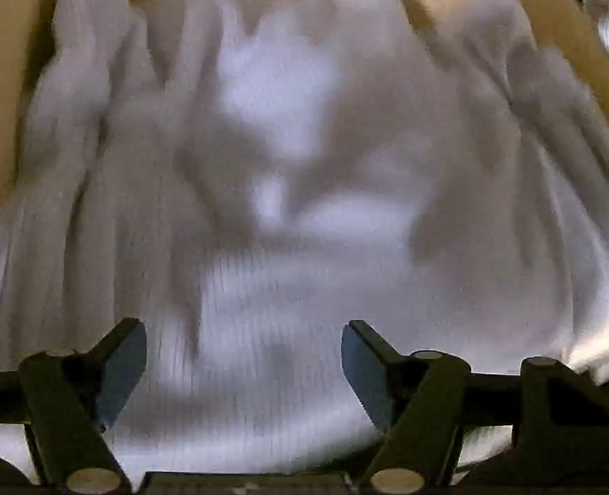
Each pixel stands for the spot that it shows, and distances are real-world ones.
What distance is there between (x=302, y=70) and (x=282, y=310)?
0.139m

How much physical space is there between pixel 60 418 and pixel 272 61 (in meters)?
0.251

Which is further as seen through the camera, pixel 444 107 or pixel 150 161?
pixel 444 107

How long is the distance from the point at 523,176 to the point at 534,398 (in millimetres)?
245

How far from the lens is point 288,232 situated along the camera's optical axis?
0.244 meters

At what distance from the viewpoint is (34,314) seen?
0.556ft

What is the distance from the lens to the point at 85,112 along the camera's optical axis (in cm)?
22.6

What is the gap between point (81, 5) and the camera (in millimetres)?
230

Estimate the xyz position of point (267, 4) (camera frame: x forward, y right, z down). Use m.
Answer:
(0.313, -0.021, -0.158)

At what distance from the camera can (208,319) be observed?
0.223m

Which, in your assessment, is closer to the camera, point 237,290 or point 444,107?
point 237,290

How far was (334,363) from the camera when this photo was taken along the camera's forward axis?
0.743 feet

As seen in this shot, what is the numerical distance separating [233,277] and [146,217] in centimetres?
4.8

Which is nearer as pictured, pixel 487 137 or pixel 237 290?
pixel 237 290

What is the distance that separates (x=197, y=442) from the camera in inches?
8.01

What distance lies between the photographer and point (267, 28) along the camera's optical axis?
29.8 cm

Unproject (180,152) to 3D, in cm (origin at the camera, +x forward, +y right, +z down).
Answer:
(25.3, -6.2, -4.8)

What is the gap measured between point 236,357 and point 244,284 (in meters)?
0.033

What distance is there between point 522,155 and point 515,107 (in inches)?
2.39

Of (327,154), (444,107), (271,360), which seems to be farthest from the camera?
(444,107)

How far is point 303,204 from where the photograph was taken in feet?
0.819

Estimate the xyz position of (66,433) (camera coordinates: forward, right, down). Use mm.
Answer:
(71, -36, 30)

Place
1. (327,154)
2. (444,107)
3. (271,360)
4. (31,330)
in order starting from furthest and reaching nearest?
(444,107)
(327,154)
(271,360)
(31,330)
